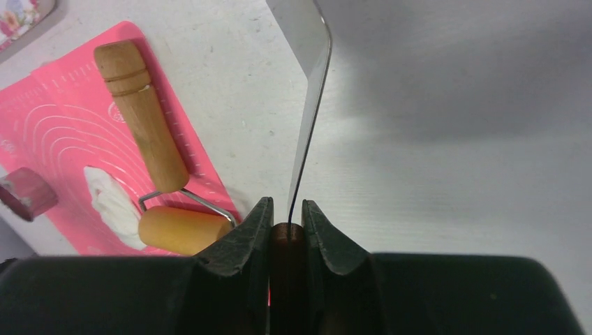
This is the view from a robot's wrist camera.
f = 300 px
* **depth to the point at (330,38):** 16 cm
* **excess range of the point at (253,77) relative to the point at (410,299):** 16 cm
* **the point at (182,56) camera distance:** 20 cm
